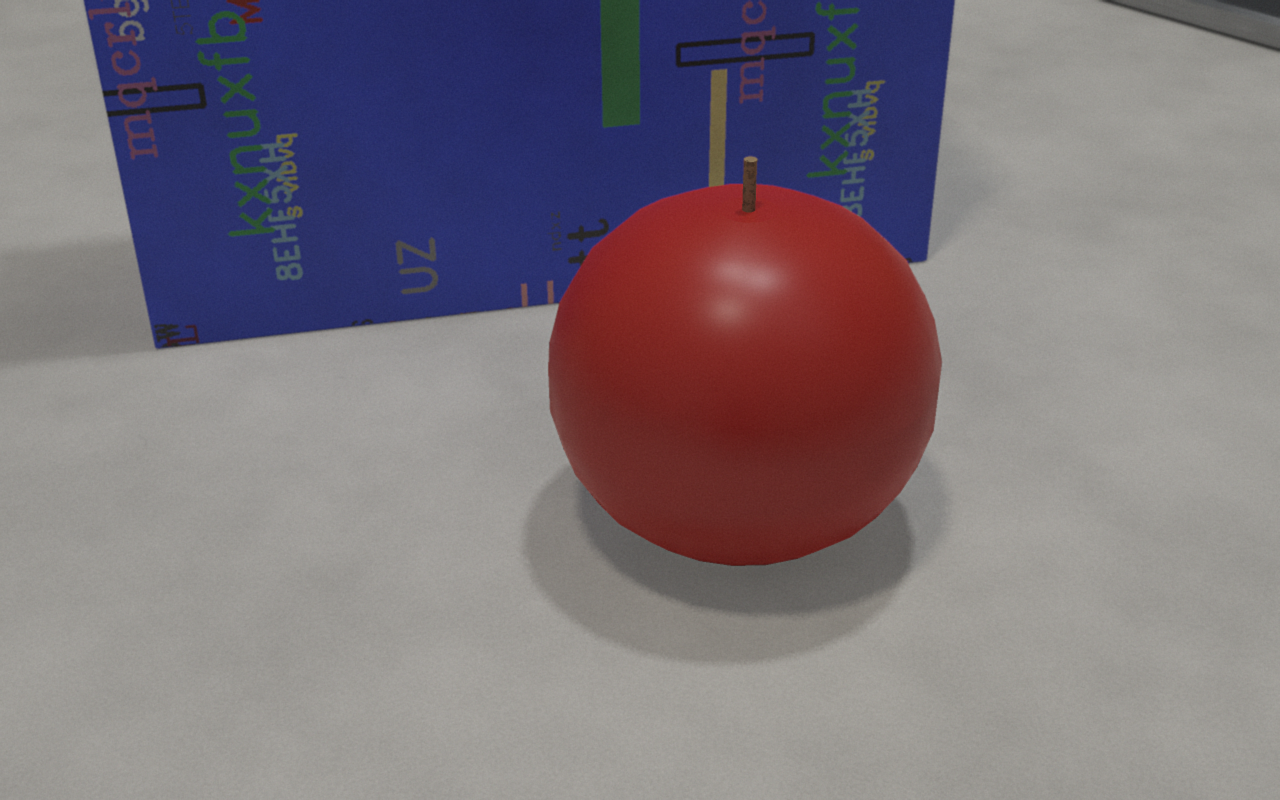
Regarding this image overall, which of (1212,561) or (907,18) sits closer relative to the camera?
(1212,561)

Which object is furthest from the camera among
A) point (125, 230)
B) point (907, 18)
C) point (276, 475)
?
point (125, 230)

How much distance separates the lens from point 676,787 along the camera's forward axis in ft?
0.852

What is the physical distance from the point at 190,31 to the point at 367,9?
0.040m

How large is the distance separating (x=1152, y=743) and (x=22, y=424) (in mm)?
257

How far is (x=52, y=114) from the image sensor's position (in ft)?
1.695

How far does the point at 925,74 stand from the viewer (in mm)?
391

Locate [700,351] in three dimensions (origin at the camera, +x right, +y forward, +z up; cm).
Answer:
(1.1, 26.7, 0.9)

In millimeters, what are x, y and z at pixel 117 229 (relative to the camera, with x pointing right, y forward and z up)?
(-152, 442, 50)

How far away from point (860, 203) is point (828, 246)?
0.439 ft

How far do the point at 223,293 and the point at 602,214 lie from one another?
0.098m

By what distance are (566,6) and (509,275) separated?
7.2 centimetres

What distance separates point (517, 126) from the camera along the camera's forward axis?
37.3cm

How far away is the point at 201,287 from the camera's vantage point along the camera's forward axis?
377mm

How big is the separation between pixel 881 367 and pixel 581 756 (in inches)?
3.43

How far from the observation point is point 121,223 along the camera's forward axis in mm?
445

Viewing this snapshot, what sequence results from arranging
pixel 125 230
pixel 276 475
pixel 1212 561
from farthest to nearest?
pixel 125 230, pixel 276 475, pixel 1212 561

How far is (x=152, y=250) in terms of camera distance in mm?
369

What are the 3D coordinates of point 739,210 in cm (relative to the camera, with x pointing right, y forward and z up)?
(1.9, 28.5, 3.6)

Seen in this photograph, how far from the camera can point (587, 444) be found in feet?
0.933

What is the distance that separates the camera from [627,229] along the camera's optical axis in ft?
0.956

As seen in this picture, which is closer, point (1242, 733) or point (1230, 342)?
point (1242, 733)
